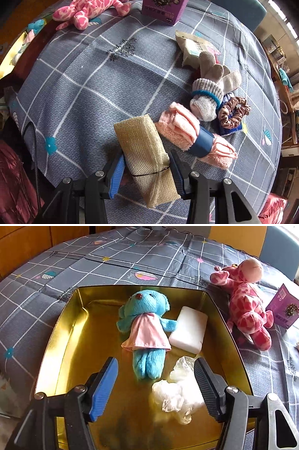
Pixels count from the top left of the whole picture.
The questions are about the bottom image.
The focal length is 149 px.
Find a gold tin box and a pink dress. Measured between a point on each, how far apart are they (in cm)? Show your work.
Gold tin box: pixel (65, 335), depth ≈ 22.1 cm
Pink dress: pixel (145, 328), depth ≈ 22.3 cm
Gap in the image plane ≈ 14.1 cm
Depth gap = 22.3 − 22.1 = 0.2 cm
Distance = √(gap in the image plane² + depth gap²) = √(14.1² + 0.2²) = 14.1 cm
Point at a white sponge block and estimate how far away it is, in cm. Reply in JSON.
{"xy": [189, 333], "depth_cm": 25.3}
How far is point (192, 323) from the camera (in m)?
0.271
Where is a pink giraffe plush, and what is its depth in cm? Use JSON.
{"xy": [245, 306], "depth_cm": 25.7}
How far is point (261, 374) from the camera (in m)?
0.227
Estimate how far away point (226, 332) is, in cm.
22.8
